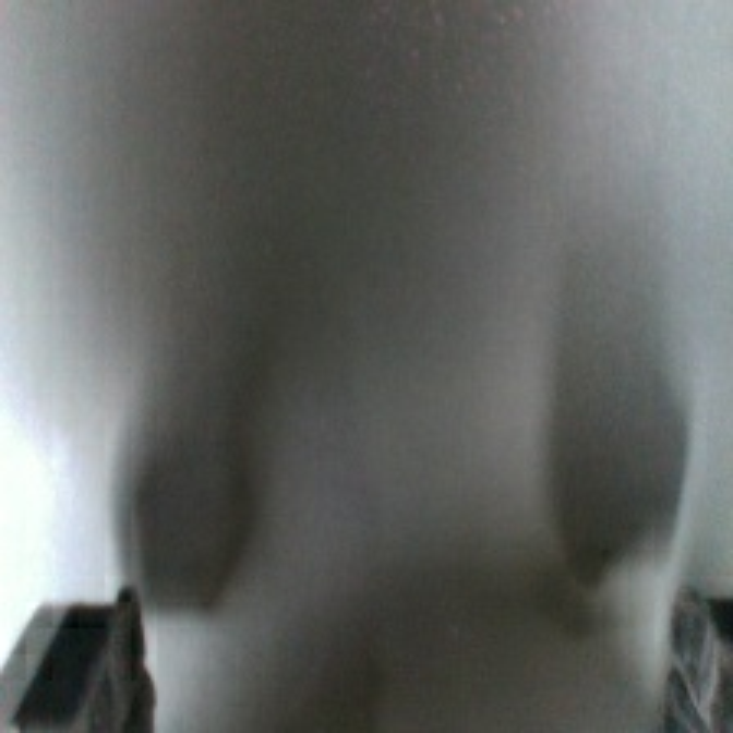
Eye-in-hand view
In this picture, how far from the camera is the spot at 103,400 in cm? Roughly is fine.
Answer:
about 8 centimeters
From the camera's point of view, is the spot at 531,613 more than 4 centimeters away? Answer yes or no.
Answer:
yes
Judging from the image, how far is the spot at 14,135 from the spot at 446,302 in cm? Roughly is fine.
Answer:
about 6 centimeters
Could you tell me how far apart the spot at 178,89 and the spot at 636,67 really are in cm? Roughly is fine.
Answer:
about 6 centimeters
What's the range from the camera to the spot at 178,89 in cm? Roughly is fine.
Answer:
about 7 centimeters
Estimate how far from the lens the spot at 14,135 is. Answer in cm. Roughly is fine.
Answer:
about 7 centimeters
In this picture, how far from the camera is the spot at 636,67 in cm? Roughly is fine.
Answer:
about 7 centimeters
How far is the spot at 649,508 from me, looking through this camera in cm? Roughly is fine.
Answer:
about 9 centimeters
